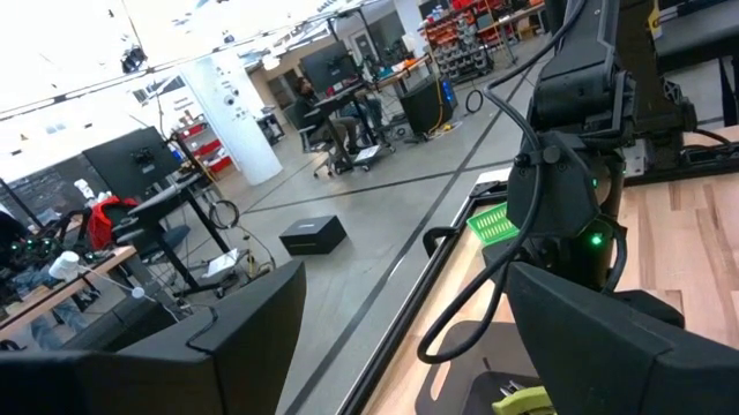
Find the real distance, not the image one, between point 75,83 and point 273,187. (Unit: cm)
240.1 centimetres
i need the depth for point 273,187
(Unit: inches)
200.1 inches
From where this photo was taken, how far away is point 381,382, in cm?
52.8 centimetres
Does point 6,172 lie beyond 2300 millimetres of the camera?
Yes
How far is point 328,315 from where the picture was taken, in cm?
225.2 centimetres
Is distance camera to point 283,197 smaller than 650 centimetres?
Yes
